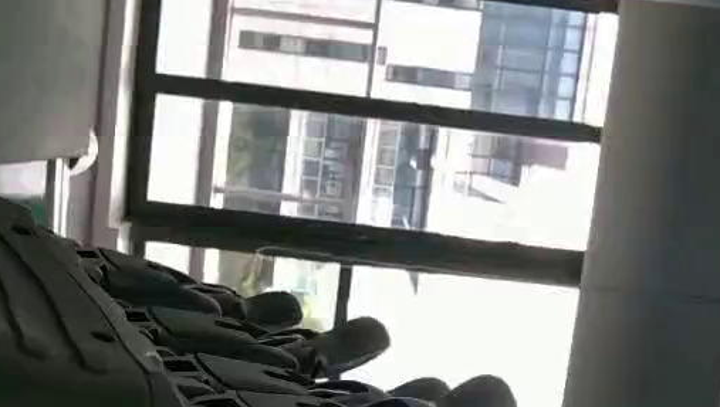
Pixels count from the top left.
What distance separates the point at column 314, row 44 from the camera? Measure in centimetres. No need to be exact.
224
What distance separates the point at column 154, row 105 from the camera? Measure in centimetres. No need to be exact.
224
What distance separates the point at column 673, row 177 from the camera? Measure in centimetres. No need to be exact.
191
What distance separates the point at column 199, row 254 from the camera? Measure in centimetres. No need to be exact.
228
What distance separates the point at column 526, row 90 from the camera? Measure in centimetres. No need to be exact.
221
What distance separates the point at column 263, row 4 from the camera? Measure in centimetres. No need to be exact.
222
